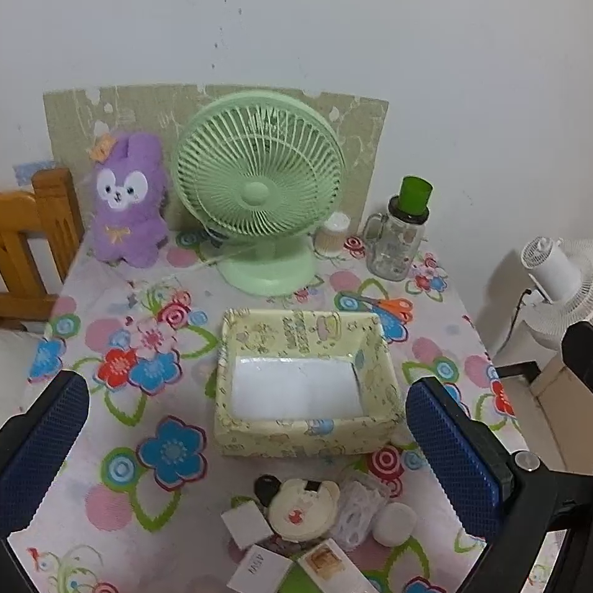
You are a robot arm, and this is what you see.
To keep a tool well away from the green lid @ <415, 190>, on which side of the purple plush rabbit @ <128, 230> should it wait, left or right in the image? left
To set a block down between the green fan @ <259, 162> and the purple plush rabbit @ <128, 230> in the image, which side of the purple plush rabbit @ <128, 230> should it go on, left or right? right
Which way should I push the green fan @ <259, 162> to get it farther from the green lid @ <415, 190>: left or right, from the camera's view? left
